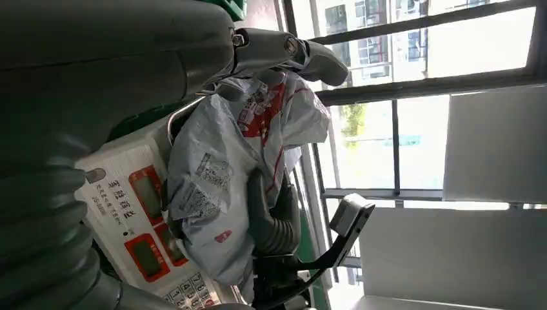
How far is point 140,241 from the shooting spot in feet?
1.184

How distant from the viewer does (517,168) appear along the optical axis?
73.93 inches

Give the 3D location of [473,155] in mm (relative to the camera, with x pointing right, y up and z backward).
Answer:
(1349, 26, -1921)

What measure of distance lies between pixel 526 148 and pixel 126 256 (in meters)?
2.335

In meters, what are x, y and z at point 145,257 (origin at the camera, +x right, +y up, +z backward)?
(-0.180, -0.130, -0.369)

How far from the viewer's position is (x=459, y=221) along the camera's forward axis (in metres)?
2.227

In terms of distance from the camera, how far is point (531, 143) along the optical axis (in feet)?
5.861

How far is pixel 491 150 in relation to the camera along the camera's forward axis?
1.869m

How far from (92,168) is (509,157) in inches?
92.39

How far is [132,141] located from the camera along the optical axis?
341 millimetres

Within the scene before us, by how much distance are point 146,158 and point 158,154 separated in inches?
0.60

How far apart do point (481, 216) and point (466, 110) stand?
3.023 feet

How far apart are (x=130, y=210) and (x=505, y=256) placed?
9.361 ft

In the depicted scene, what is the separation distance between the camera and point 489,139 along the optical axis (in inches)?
72.53

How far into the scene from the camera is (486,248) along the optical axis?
7.374 feet

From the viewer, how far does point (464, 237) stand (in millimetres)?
2266

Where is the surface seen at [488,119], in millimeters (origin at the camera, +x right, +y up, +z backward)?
(1358, 264, -1794)

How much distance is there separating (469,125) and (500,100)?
21.9 centimetres
